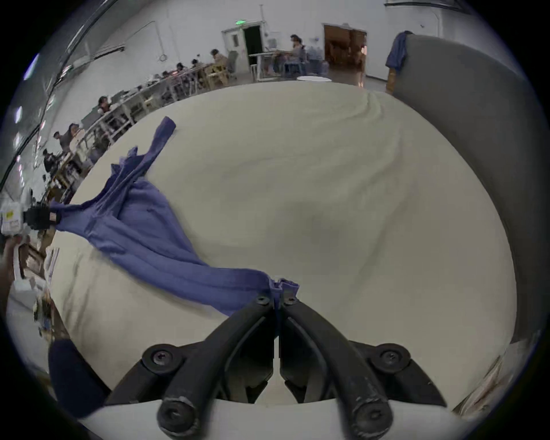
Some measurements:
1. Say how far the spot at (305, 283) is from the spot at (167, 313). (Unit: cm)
18.9 cm
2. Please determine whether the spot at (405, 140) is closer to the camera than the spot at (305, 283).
No
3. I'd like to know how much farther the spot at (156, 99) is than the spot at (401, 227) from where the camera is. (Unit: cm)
254.2 cm
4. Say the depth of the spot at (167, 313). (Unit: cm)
16.4 cm
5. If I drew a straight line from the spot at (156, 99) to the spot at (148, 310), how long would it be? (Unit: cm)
515.9 cm
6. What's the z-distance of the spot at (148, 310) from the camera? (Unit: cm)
16.4 cm
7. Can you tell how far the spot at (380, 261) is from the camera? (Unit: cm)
18.1 cm
